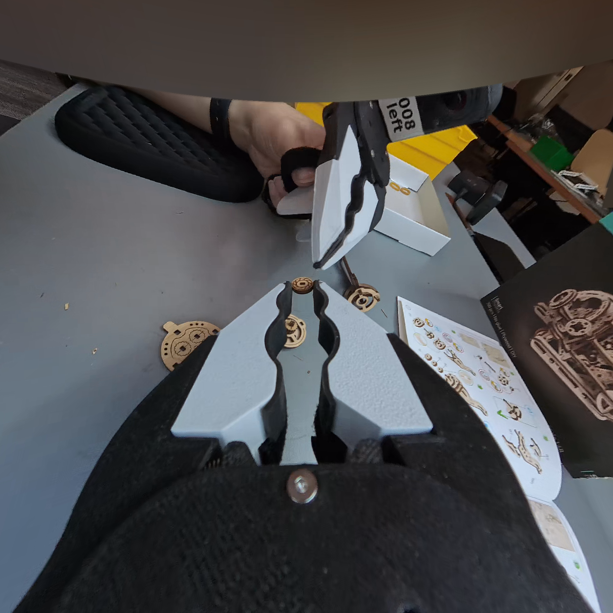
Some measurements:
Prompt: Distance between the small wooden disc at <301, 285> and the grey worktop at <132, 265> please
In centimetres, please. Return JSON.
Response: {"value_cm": 12.9}

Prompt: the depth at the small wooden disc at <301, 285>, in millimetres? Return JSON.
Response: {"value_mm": 152}

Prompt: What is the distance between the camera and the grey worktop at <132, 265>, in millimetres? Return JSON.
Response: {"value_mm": 186}

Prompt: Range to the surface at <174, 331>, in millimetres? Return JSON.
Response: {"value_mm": 169}

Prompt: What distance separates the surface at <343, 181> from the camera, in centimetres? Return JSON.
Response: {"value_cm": 16.1}

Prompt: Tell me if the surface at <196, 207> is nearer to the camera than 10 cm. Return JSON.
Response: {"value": false}

